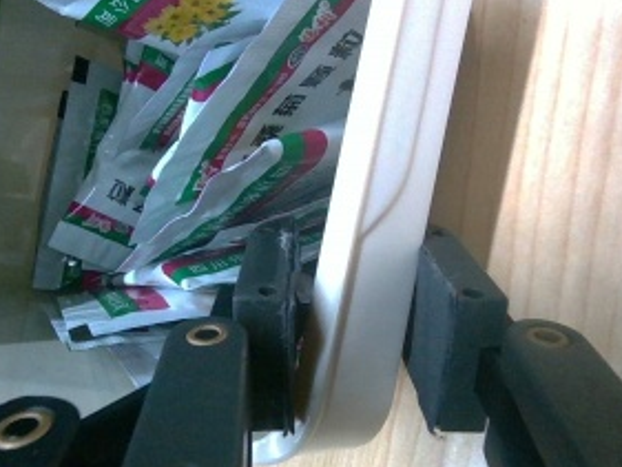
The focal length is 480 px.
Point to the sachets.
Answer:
(244, 122)

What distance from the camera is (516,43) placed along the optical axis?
0.131 m

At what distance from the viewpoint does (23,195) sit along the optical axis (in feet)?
0.554

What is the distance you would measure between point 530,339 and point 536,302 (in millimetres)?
47

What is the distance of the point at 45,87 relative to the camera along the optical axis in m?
0.175

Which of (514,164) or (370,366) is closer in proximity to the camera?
(370,366)

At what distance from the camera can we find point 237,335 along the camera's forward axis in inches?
2.84

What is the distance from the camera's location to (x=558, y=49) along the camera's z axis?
120 millimetres

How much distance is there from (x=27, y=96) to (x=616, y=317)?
19.3 centimetres

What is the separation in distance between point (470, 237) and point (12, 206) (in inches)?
6.05

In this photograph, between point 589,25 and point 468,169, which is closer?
point 589,25

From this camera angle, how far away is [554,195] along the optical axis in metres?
0.114

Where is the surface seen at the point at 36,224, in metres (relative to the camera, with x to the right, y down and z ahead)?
(-0.098, -0.003, 0.169)

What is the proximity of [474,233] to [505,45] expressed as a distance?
0.173ft

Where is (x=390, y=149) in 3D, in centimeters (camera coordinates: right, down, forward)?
(1.4, -1.4, 8.3)

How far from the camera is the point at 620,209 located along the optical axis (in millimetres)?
102

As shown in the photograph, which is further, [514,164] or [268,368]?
[514,164]

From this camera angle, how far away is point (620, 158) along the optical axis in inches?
4.08
